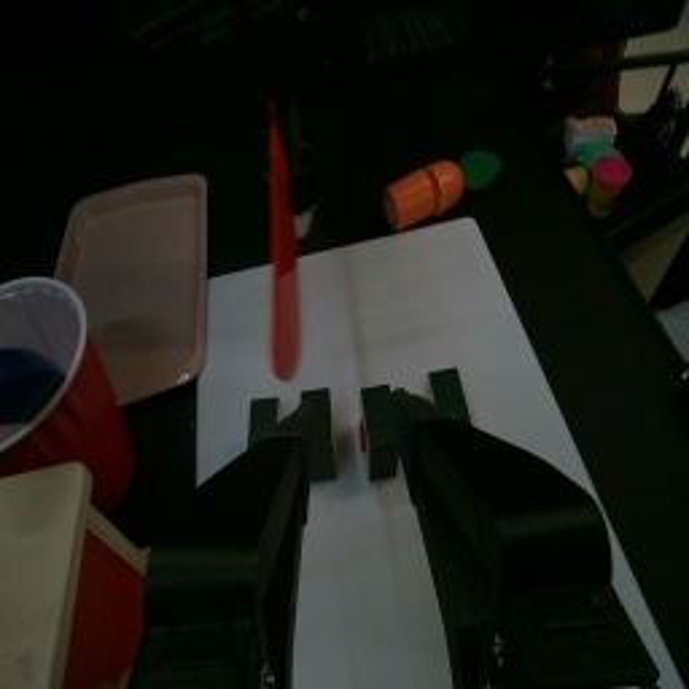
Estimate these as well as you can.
Give the depth of the point at <117, 464> relative to the camera. Measure in centimetres.
28.9 cm.
Give the depth of the point at <49, 353> relative to the camera. Measure in centimetres.
27.5 cm.
Give the depth of the point at <286, 612> relative to the camera. Measure in centimetres.
10.2 cm.
Give the depth of the point at <106, 461> relative to the camera. Measure in centimetres.
27.5 cm.
Give the depth of the point at <9, 324> relative to the camera. Measure in centimetres.
26.5 cm.
Give the depth of the point at <614, 596> relative to the camera. Measure in centimetres.
7.1 cm.
